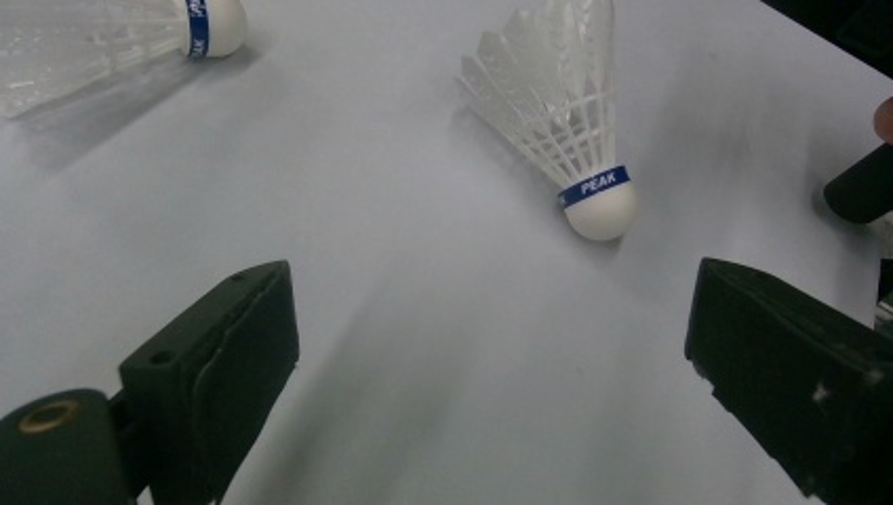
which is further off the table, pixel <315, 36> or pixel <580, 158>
Pixel <580, 158>.
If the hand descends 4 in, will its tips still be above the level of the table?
No.
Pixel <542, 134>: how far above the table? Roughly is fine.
Roughly 1 in.
